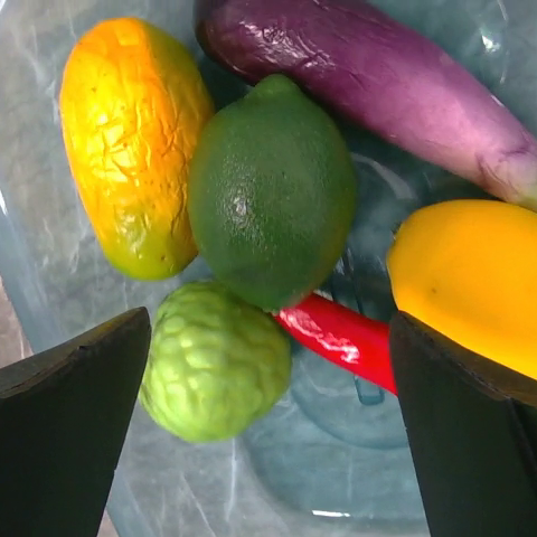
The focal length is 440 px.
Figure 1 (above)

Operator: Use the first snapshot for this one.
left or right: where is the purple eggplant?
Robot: right
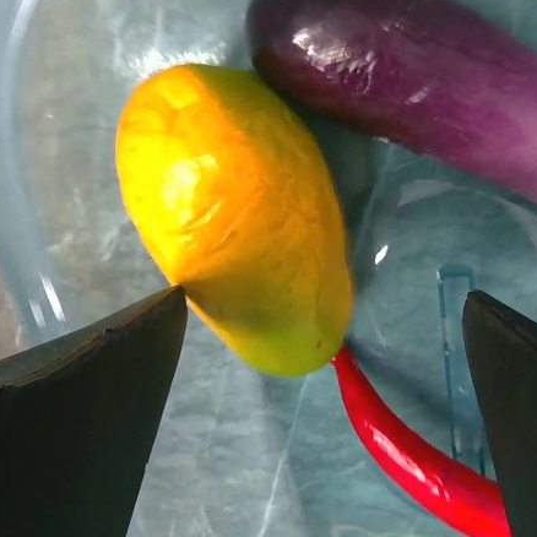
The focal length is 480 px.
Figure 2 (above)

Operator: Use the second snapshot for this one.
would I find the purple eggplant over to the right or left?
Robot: right
